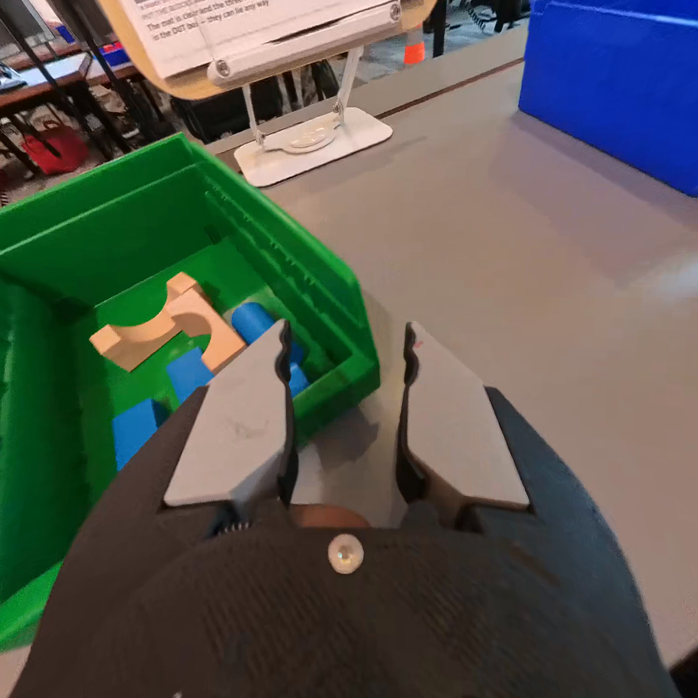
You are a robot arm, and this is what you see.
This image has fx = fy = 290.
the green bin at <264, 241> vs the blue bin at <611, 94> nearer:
green bin
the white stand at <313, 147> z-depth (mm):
434
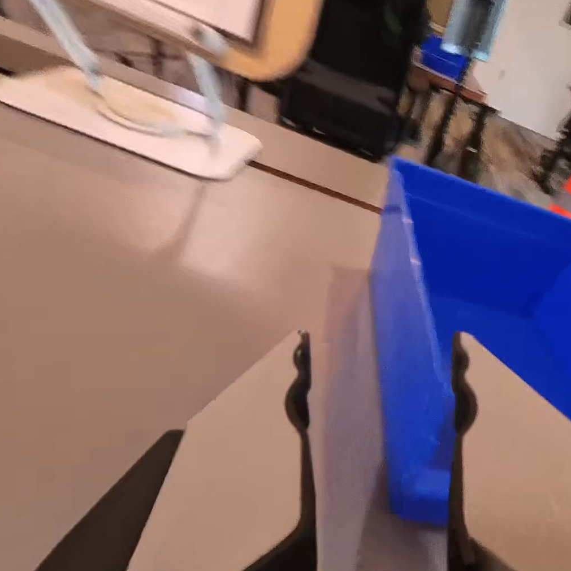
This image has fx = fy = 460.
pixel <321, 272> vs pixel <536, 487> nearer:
pixel <536, 487>
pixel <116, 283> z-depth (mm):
351
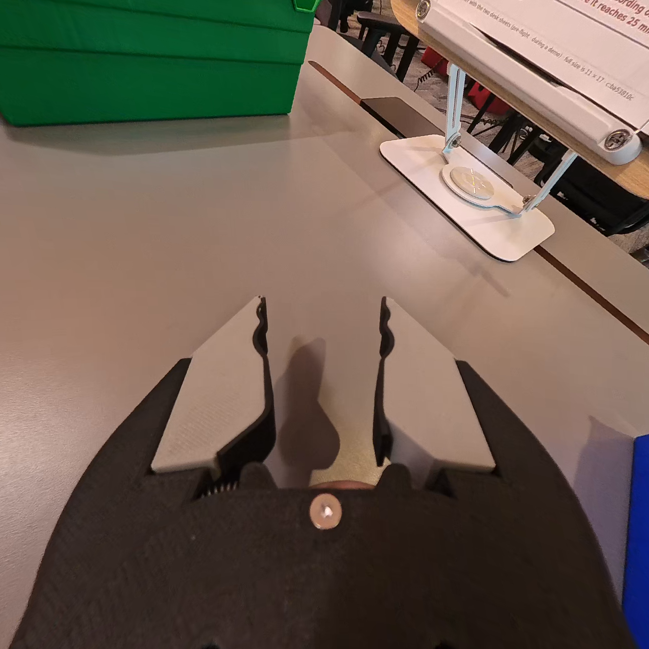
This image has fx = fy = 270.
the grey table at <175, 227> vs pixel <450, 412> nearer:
pixel <450, 412>
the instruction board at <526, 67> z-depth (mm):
210
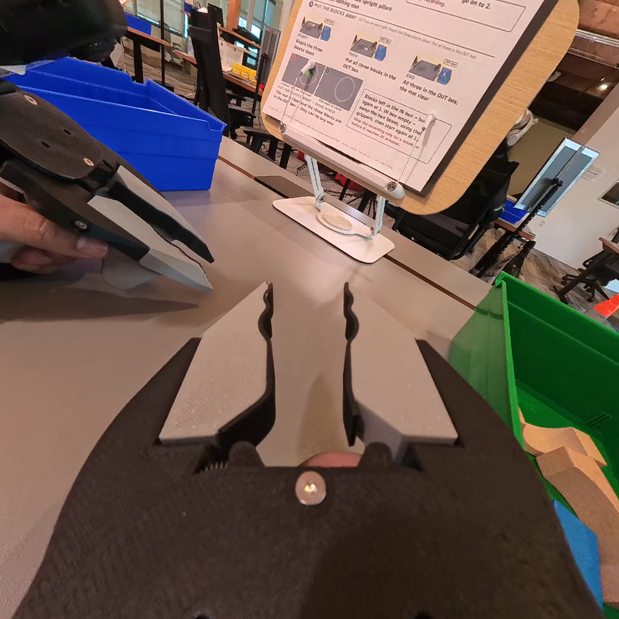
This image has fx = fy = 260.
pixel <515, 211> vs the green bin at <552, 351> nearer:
green bin at <552, 351>
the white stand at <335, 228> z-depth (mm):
489
